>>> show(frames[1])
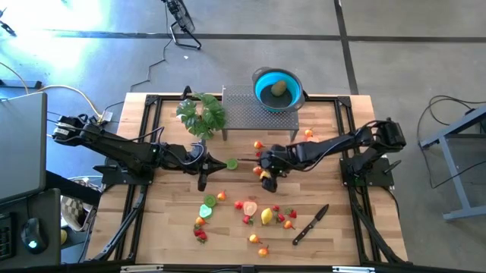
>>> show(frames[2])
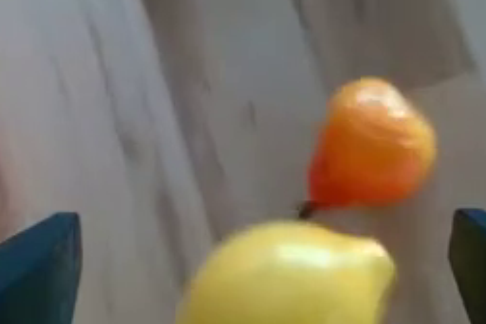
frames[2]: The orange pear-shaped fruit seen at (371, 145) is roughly 0.03 m across.
